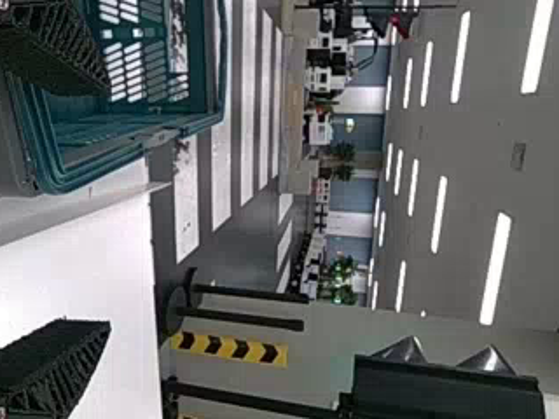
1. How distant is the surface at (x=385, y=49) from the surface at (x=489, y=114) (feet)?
about 28.1 feet
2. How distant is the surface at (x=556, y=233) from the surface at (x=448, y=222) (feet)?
about 9.2 feet
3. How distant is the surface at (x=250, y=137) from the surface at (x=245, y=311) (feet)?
about 6.8 feet
